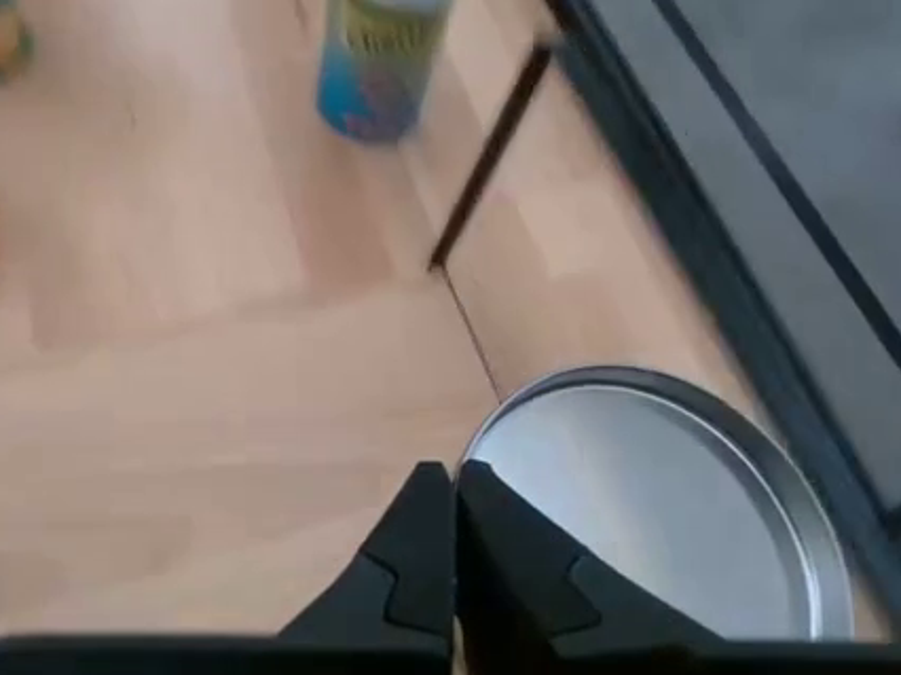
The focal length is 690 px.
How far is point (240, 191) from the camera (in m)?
0.390
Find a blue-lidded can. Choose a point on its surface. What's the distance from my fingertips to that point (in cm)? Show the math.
Where the fingertips would meet: at (448, 496), depth: about 10.9 cm
Blue-lidded can: at (383, 32), depth: about 35.3 cm
Ahead = object depth - fingertip depth = 35.3 - 10.9 = 24.4 cm
Right of the fingertips: about -1.0 cm
Down from the fingertips: about -19.8 cm
Distance = sqrt(ahead^2 + right^2 + down^2) = sqrt(24.4^2 + (-1.0)^2 + (-19.8)^2) = 31.4 cm
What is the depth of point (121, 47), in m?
0.419
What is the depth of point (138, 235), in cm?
36.6
